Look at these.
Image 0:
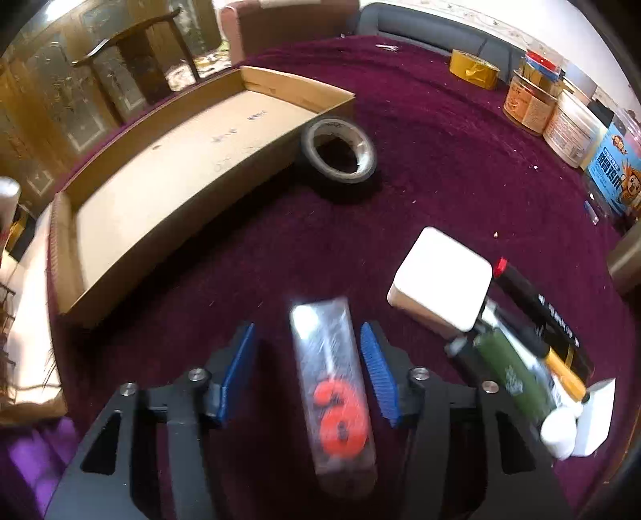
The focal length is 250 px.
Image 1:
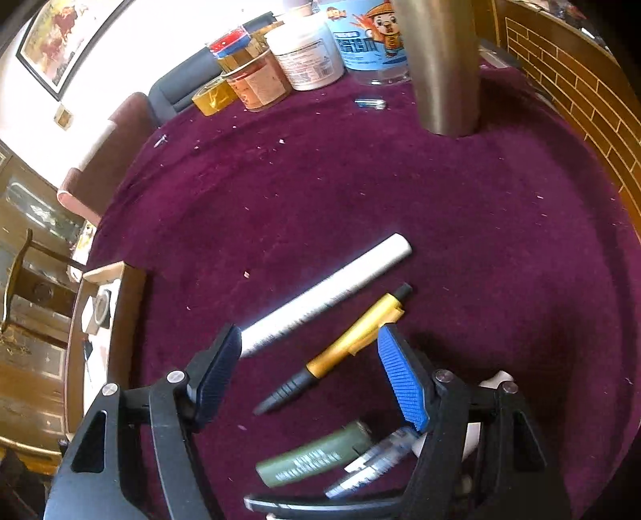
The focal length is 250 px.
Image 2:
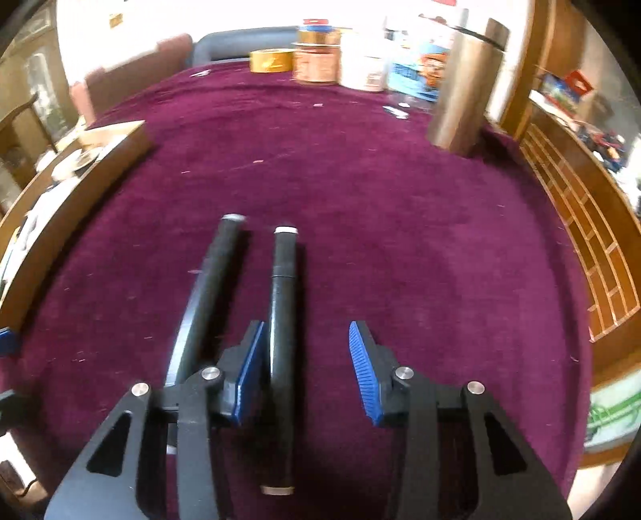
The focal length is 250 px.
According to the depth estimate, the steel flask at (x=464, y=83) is 17 centimetres from the camera.
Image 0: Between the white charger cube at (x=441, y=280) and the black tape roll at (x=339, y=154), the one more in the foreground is the white charger cube.
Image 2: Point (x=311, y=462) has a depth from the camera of 9 centimetres.
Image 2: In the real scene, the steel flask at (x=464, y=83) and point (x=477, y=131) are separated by 7 centimetres, point to point.
